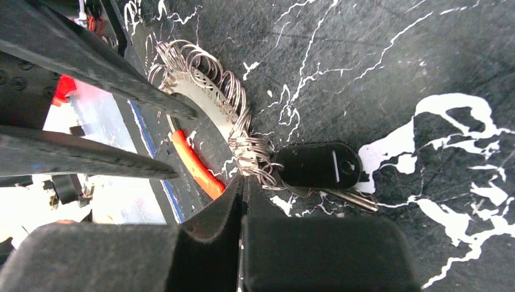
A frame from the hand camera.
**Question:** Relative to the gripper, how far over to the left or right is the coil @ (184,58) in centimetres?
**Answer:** left 4 cm

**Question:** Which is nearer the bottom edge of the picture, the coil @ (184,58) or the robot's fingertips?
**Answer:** the robot's fingertips

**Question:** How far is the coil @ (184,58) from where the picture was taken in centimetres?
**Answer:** 19 cm

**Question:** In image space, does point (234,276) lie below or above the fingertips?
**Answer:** below

